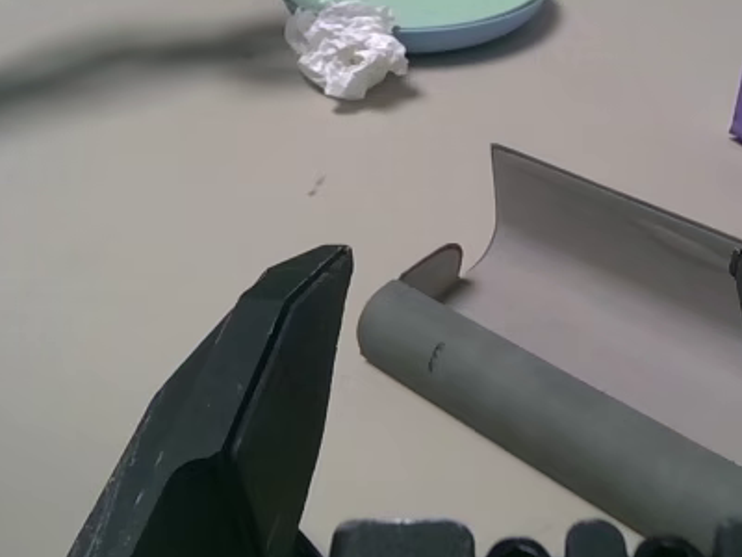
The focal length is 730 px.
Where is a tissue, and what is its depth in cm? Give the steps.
Position in the image: (345, 45)
Opposite edges: (299, 66), (392, 30)
Apparent size = sqrt((392 - 299)**2 + (66 - 30)**2) = 100 px
Actual size ~ 5.7 cm
Distance from the camera = focal length * actual size / apparent size = 730 * 5.7 / 100 = 41.6 cm
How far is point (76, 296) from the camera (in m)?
0.288
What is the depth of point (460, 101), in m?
0.423
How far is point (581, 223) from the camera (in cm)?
28.2
